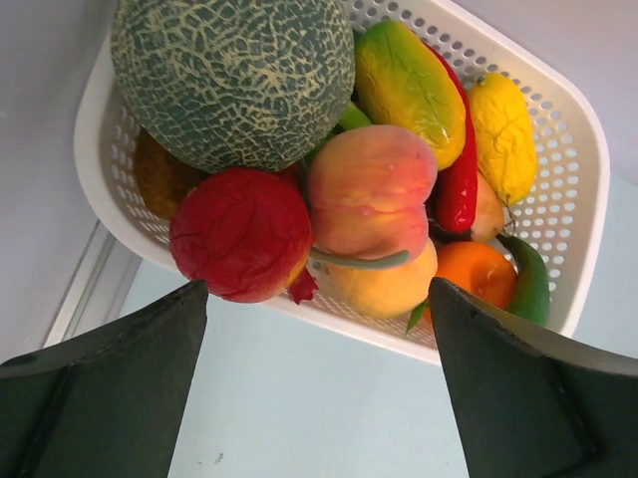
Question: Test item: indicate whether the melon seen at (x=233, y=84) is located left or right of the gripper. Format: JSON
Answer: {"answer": "left"}

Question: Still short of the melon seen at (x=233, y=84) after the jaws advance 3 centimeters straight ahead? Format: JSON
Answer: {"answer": true}

